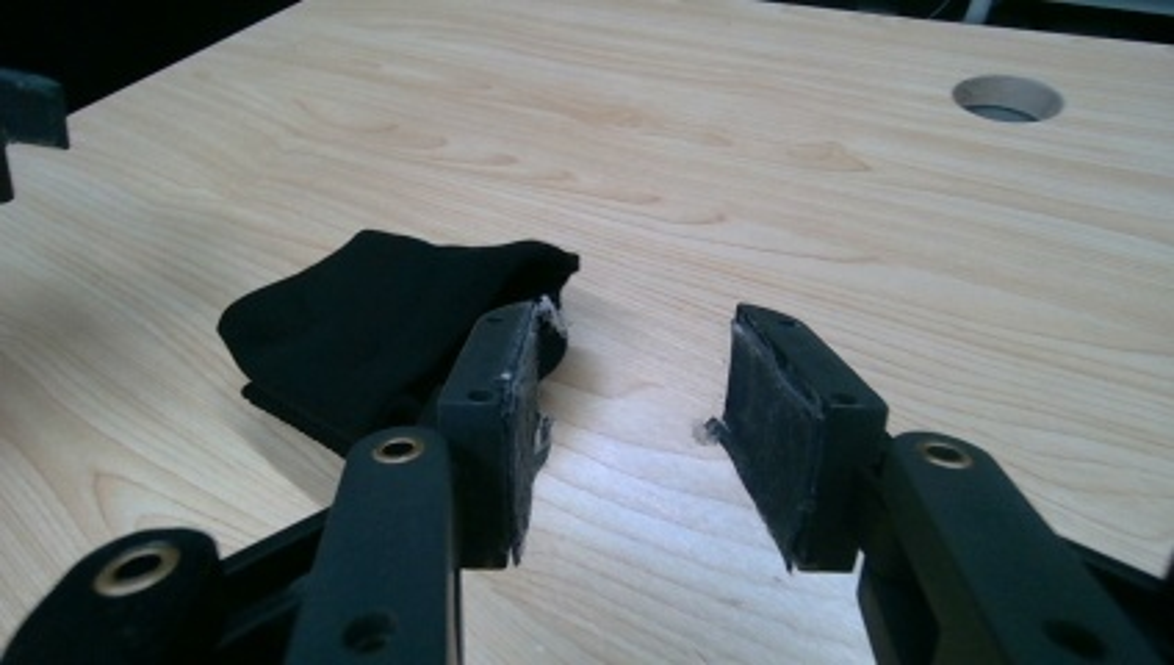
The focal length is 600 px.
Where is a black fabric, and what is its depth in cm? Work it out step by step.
Location: (344, 339)
Edges: (254, 400), (538, 244)
Size in the image = sqrt((538 - 254)**2 + (400 - 244)**2) = 324 px
Physical size ~ 11.1 cm
Depth = focal length * physical size / size in the image = 600 * 11.1 / 324 = 20.6 cm
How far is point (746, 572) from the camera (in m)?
0.165
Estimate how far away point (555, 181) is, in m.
0.299
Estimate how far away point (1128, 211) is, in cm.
24.1
